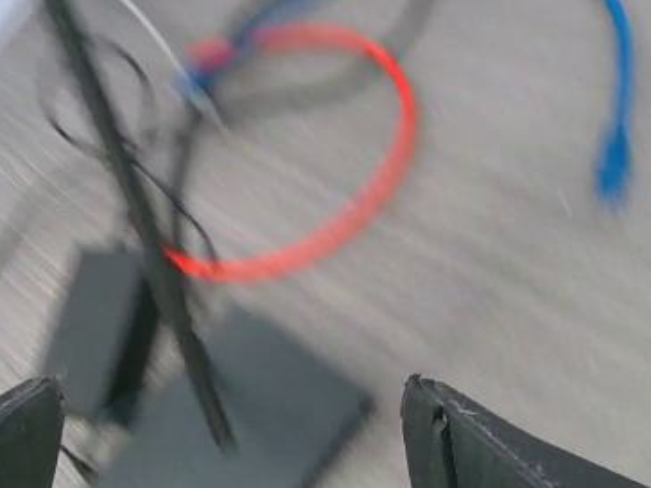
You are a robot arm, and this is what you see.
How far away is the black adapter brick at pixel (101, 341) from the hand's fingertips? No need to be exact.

262 millimeters

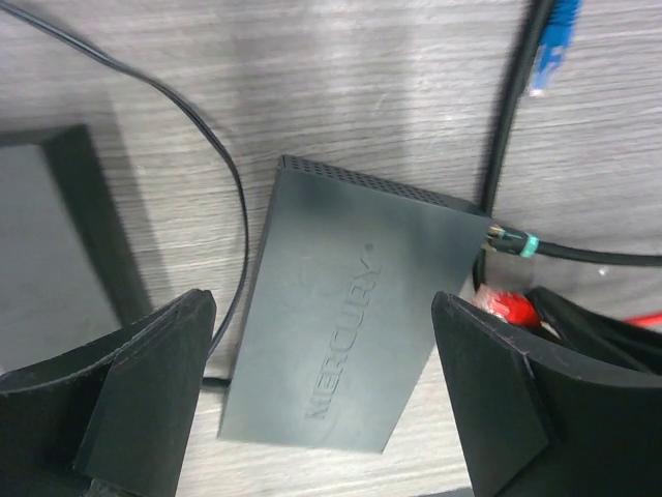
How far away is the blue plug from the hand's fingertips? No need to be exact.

144 millimeters

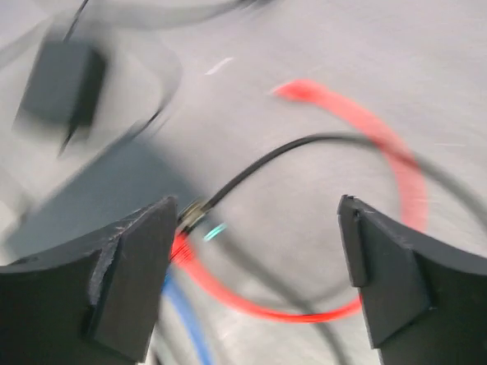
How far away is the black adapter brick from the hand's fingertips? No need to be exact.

285 millimeters

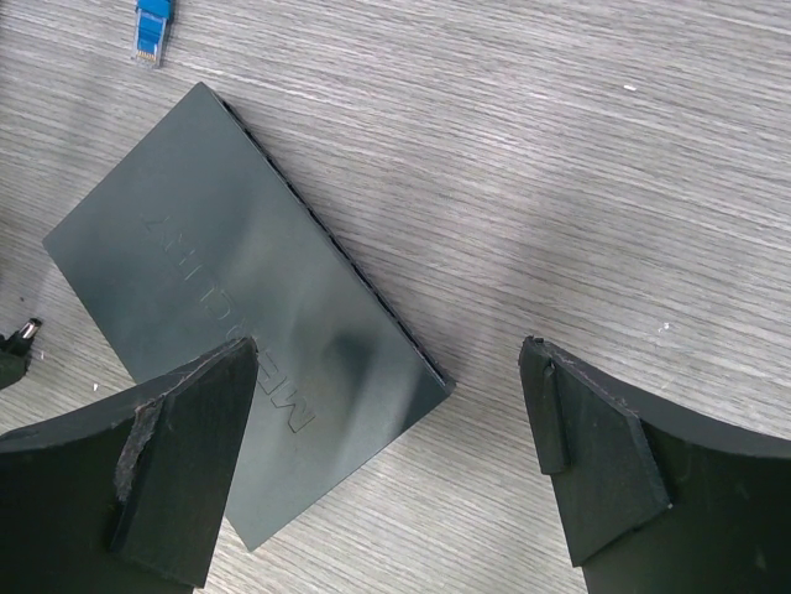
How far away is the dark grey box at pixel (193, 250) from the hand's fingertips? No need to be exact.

96 millimeters

